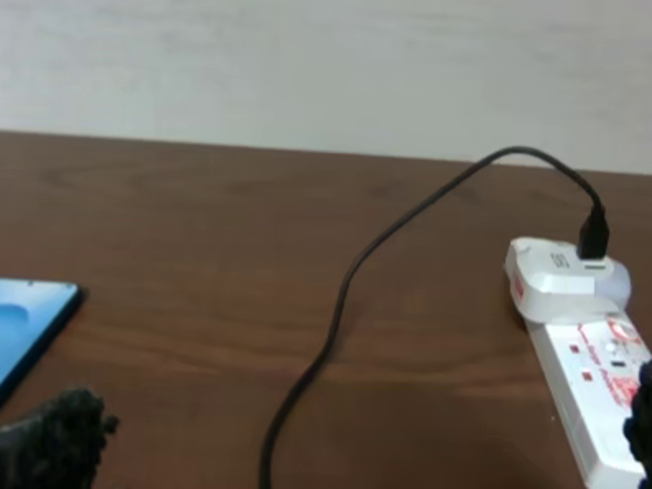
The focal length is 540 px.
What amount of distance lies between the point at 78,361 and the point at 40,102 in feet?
1.36

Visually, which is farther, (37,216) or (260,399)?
(37,216)

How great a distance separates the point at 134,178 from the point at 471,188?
0.34m

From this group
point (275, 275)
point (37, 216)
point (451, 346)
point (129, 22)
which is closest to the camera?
point (451, 346)

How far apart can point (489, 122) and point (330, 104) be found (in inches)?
6.94

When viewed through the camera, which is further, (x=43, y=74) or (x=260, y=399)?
(x=43, y=74)

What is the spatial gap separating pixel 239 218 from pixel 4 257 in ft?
0.60

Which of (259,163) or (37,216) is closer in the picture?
(37,216)

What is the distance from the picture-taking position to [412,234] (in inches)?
18.10

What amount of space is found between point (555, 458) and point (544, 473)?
0.042ft

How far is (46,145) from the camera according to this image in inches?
23.37

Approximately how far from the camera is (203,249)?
17.02 inches

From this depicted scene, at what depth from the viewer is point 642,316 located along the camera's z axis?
373 millimetres

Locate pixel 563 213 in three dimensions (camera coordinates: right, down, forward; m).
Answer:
(0.230, -0.030, 0.504)

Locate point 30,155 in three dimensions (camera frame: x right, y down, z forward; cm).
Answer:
(-31.0, -9.4, 57.1)

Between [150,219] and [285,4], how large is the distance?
257mm

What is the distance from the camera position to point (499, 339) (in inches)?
13.78

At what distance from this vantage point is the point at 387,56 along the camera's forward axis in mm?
552

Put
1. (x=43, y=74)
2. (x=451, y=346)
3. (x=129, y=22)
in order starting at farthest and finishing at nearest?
(x=43, y=74) → (x=129, y=22) → (x=451, y=346)

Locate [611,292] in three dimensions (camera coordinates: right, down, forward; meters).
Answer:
(0.179, 0.030, 0.325)

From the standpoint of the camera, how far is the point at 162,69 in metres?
0.58

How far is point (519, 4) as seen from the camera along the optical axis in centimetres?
51.3

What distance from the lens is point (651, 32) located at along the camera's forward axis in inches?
20.20
